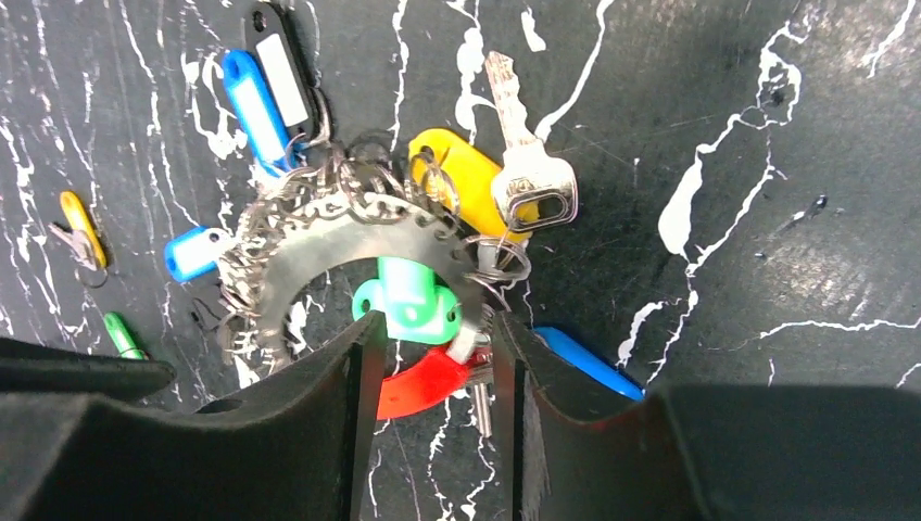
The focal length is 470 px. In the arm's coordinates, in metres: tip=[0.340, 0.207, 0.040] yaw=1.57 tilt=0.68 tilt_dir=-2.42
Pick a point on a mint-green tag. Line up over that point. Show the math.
Mint-green tag: pixel (407, 305)
Where the gripper would land: (466, 295)
Offset right in the picture ~ -0.021 m
Offset up in the picture ~ -0.006 m
Picture right, in the arm's axes = (cos(yaw), sin(yaw)) = (cos(1.57), sin(1.57)) = (0.001, 1.000)
Picture up, in the arm's axes = (-sin(yaw), cos(yaw)) = (-1.000, 0.001)
Move = offset right * picture right + offset up * picture up = -0.021 * (0.001, 1.000) + (-0.006) * (-1.000, 0.001) = (0.006, -0.021) m
Target = tip + move = (0.340, 0.207) + (0.006, -0.021) = (0.346, 0.186) m
Length of the move = sqrt(0.006**2 + (-0.021)**2) = 0.022 m
Already lined up (within 0.02 m)? 0.022 >= 0.02, so no
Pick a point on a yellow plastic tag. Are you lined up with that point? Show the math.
Yellow plastic tag: pixel (461, 175)
Where the gripper would land: (466, 295)
Offset right in the picture ~ -0.002 m
Offset up in the picture ~ 0.042 m
Picture right, in the arm's axes = (cos(yaw), sin(yaw)) = (cos(1.57), sin(1.57)) = (0.001, 1.000)
Picture up, in the arm's axes = (-sin(yaw), cos(yaw)) = (-1.000, 0.001)
Move = offset right * picture right + offset up * picture up = -0.002 * (0.001, 1.000) + 0.042 * (-1.000, 0.001) = (-0.042, -0.002) m
Target = tip + move = (0.340, 0.207) + (-0.042, -0.002) = (0.298, 0.205) m
Length of the move = sqrt((-0.042)**2 + (-0.002)**2) = 0.042 m
Lined up (within 0.02 m)? 0.042 >= 0.02, so no
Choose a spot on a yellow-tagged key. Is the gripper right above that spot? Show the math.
Yellow-tagged key: pixel (81, 228)
Where the gripper would land: (466, 295)
Offset right in the picture ~ -0.255 m
Offset up in the picture ~ -0.010 m, after correcting for the viewing angle (in raw pixels, the point is above the landing spot)
Picture right, in the arm's axes = (cos(yaw), sin(yaw)) = (cos(1.57), sin(1.57)) = (0.001, 1.000)
Picture up, in the arm's axes = (-sin(yaw), cos(yaw)) = (-1.000, 0.001)
Move = offset right * picture right + offset up * picture up = -0.255 * (0.001, 1.000) + (-0.010) * (-1.000, 0.001) = (0.010, -0.255) m
Target = tip + move = (0.340, 0.207) + (0.010, -0.255) = (0.350, -0.048) m
Length of the move = sqrt(0.010**2 + (-0.255)**2) = 0.255 m
Lined up (within 0.02 m)? 0.255 >= 0.02, so no
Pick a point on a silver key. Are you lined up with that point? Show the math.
Silver key: pixel (527, 163)
Where the gripper would land: (466, 295)
Offset right in the picture ~ 0.019 m
Offset up in the picture ~ 0.047 m
Picture right, in the arm's axes = (cos(yaw), sin(yaw)) = (cos(1.57), sin(1.57)) = (0.001, 1.000)
Picture up, in the arm's axes = (-sin(yaw), cos(yaw)) = (-1.000, 0.001)
Move = offset right * picture right + offset up * picture up = 0.019 * (0.001, 1.000) + 0.047 * (-1.000, 0.001) = (-0.047, 0.019) m
Target = tip + move = (0.340, 0.207) + (-0.047, 0.019) = (0.293, 0.226) m
Length of the move = sqrt((-0.047)**2 + 0.019**2) = 0.051 m
Lined up (within 0.02 m)? 0.051 >= 0.02, so no
